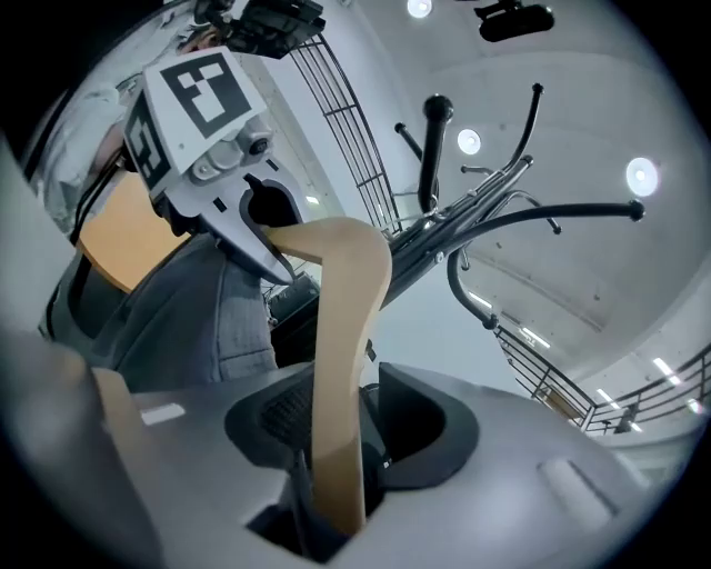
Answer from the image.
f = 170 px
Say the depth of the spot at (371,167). 11.2 feet from the camera.
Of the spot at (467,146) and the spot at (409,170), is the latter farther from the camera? Yes.
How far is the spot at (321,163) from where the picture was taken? It's roughly 10.1 feet from the lens.
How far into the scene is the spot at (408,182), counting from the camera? About 13.2 feet.
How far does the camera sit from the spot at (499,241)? Looks like 12.7 feet.
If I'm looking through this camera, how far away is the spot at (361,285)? I'd say 0.3 feet.
